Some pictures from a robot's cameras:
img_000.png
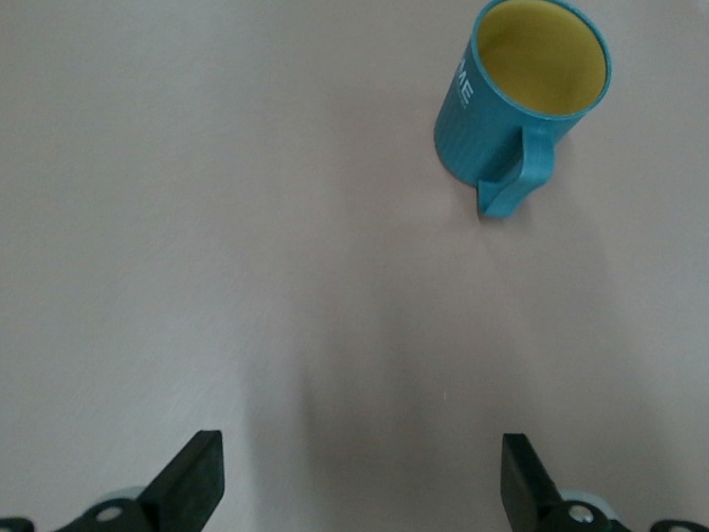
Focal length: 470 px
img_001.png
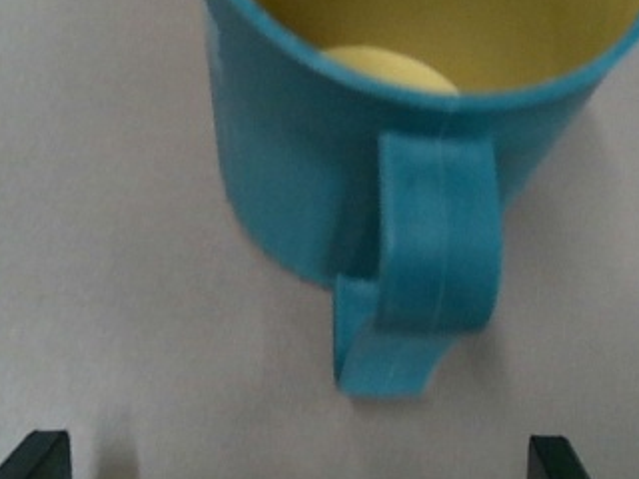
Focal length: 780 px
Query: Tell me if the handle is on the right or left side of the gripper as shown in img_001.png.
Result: Right.
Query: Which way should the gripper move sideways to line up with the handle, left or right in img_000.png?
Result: Right.
